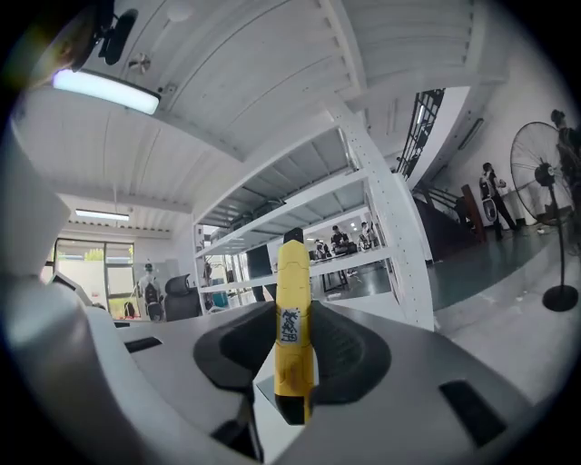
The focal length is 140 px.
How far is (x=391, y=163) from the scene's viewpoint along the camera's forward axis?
5.778 metres

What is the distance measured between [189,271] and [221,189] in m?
3.453

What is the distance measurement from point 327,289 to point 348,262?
297.1 cm

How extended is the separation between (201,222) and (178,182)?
4.587 feet

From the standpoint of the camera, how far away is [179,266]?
3.803 m

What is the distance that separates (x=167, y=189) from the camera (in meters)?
2.183

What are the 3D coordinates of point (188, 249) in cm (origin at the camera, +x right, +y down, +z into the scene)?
(-374.2, 54.6, 426.4)

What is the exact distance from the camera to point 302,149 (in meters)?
0.985

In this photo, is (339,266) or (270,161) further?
(270,161)

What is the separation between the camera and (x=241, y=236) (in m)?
1.319

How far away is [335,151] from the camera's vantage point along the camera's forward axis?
108.0 cm

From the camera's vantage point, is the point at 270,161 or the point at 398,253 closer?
the point at 398,253

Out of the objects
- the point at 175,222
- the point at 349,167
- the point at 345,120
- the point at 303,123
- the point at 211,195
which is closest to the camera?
the point at 345,120

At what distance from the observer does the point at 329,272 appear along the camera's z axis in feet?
2.436

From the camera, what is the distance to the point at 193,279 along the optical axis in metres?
4.097

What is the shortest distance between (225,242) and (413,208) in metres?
3.764

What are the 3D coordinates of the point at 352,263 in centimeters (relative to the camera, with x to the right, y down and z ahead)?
(32.2, 15.7, 68.7)

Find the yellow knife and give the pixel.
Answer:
(293, 312)
